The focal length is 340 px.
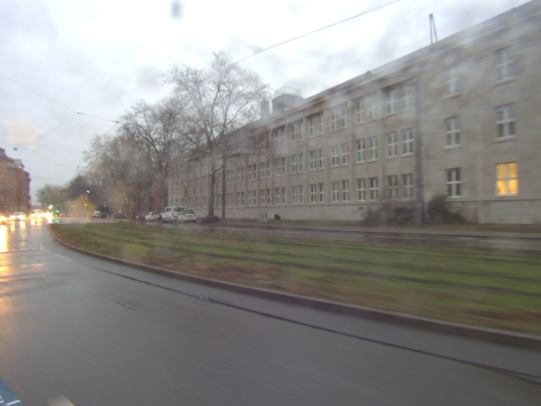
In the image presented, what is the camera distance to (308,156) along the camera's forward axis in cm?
3756

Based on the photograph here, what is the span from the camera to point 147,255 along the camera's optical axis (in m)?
9.99

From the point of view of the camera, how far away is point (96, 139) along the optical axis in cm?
7752

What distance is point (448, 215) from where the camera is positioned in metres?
21.7

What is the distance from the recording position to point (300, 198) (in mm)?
39108

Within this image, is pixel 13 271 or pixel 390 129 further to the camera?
pixel 390 129

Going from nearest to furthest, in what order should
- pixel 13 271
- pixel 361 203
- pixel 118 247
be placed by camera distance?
pixel 13 271 → pixel 118 247 → pixel 361 203

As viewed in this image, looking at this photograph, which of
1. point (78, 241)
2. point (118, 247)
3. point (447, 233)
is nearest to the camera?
point (118, 247)

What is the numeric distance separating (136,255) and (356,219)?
24.5m

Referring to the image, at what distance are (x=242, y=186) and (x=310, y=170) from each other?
14858mm

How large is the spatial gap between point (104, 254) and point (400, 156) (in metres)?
24.1

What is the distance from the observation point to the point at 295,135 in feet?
129

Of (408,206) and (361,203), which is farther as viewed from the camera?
(361,203)

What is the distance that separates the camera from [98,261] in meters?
9.93

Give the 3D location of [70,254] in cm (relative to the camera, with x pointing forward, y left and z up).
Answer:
(1181, 702, -174)

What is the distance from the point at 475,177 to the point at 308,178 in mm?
17151

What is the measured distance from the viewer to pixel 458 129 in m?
24.2

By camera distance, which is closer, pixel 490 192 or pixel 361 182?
pixel 490 192

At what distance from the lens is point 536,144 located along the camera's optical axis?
2044cm

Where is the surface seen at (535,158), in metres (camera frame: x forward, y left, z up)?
(20.45, -15.29, 2.51)

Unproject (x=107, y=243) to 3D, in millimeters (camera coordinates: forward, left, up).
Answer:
(13803, 6671, -1623)

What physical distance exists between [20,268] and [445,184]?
982 inches

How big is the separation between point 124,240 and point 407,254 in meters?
11.5
